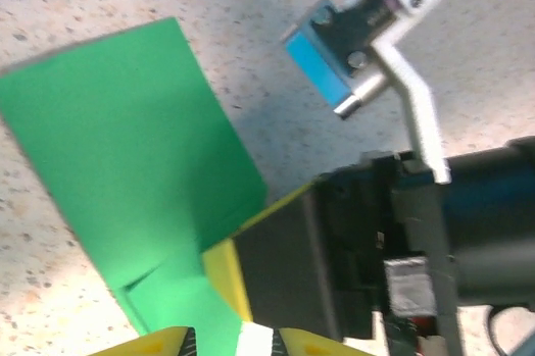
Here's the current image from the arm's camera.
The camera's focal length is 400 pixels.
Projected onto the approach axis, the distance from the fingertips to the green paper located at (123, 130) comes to 11.1 centimeters.
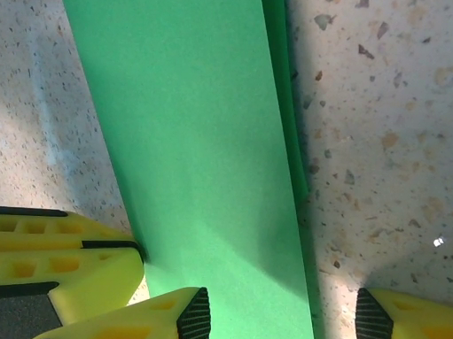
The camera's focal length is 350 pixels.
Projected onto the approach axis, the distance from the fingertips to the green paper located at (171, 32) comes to 4.2 centimeters.
